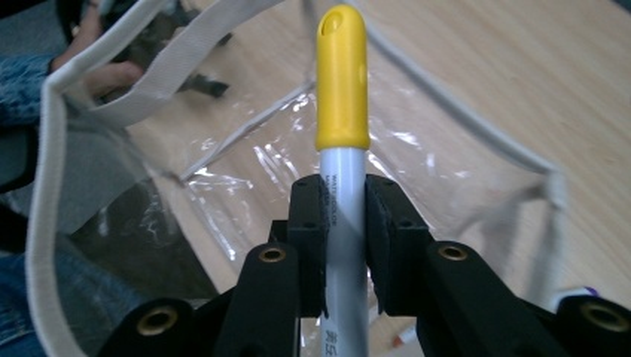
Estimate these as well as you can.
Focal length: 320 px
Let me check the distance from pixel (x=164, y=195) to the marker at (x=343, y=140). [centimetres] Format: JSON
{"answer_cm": 31.4}

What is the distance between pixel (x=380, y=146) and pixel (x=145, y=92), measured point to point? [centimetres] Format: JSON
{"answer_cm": 24.3}

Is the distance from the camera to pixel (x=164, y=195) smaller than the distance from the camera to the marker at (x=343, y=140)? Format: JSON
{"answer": false}

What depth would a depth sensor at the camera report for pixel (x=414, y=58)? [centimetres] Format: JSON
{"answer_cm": 40.4}

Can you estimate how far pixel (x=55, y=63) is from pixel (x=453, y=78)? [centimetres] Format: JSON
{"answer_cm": 45.6}

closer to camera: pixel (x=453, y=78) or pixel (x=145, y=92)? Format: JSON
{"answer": "pixel (x=145, y=92)"}

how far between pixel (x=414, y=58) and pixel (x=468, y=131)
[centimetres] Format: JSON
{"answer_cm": 11.5}

